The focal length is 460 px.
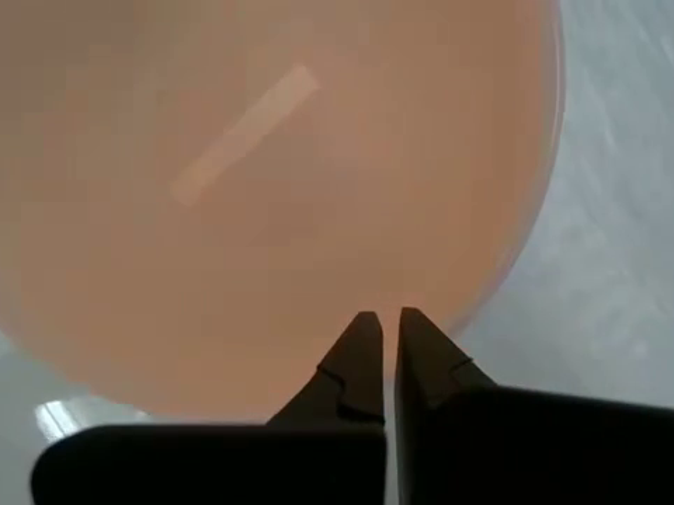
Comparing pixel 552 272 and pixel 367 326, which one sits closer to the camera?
pixel 367 326

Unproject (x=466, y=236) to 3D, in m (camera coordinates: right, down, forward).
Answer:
(0.057, -0.007, 0.202)

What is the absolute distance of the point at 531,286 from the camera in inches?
7.44

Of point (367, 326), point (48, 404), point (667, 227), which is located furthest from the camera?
point (48, 404)

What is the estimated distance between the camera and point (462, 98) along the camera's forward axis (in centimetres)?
20.0

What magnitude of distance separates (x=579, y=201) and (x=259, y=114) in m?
0.142

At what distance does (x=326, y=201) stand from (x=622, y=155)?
0.120 metres

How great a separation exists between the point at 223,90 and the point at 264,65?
22mm

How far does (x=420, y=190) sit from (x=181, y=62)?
0.412 ft

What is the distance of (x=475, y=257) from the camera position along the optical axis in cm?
20.2

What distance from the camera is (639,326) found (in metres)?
0.182

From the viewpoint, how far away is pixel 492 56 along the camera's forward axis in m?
0.194

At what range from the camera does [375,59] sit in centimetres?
20.4

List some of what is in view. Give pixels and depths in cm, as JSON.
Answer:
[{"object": "pink bowl", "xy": [230, 184], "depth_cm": 21.3}]

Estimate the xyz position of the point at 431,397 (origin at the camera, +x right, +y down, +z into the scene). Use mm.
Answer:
(13, 21, 65)

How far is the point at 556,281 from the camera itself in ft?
0.614

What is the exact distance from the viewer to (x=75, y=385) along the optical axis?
22.9cm

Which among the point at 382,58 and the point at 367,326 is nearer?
the point at 367,326
